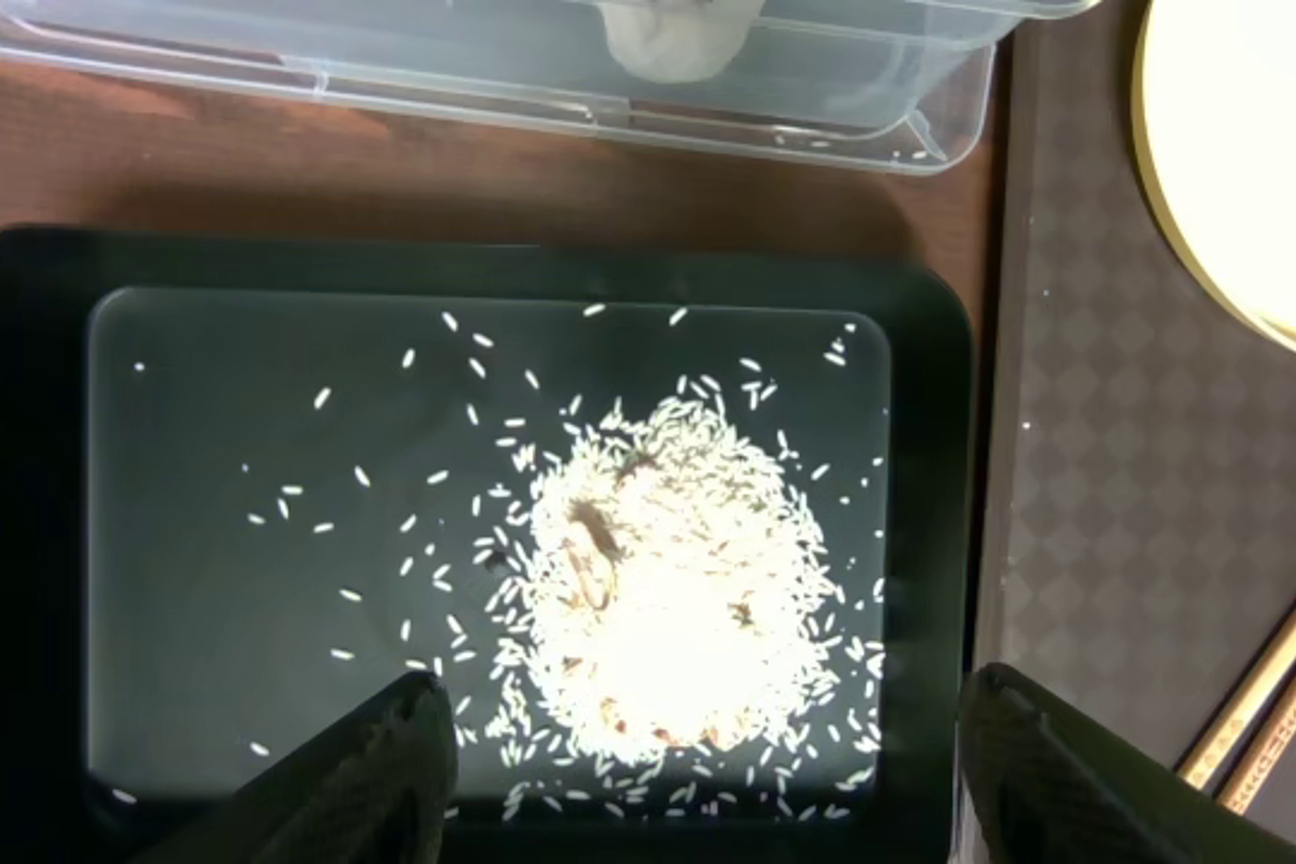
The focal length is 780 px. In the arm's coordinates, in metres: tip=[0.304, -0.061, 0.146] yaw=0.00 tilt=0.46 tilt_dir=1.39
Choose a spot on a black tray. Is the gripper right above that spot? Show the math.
Black tray: at (51, 543)
Going straight down, the gripper lands at: (652, 539)
Error right in the picture ≈ -0.175 m
Error up in the picture ≈ -0.001 m
Picture right, in the arm's axes = (cos(yaw), sin(yaw)) = (cos(0.00), sin(0.00)) = (1.000, 0.000)
Picture up, in the arm's axes = (-sin(yaw), cos(yaw)) = (0.000, 1.000)
Move = error right × picture right + error up × picture up = -0.175 × (1.000, 0.000) + (-0.001) × (0.000, 1.000) = (-0.175, -0.001) m
Goal = tip + move = (0.304, -0.061) + (-0.175, -0.001) = (0.129, -0.062) m
Length of the move = √((-0.175)² + (-0.001)²) = 0.175 m
Lined up (within 0.02 m)? 0.175 ≥ 0.02, so no
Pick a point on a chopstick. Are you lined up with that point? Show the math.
Chopstick: at (1234, 718)
Going straight down, the gripper lands at: (652, 539)
Error right in the picture ≈ 0.196 m
Error up in the picture ≈ -0.060 m
Picture right, in the arm's axes = (cos(yaw), sin(yaw)) = (cos(0.00), sin(0.00)) = (1.000, 0.000)
Picture up, in the arm's axes = (-sin(yaw), cos(yaw)) = (0.000, 1.000)
Move = error right × picture right + error up × picture up = 0.196 × (1.000, 0.000) + (-0.060) × (0.000, 1.000) = (0.196, -0.060) m
Goal = tip + move = (0.304, -0.061) + (0.196, -0.060) = (0.500, -0.121) m
Length of the move = √(0.196² + (-0.060)²) = 0.205 m
Lined up (within 0.02 m)? 0.205 ≥ 0.02, so no
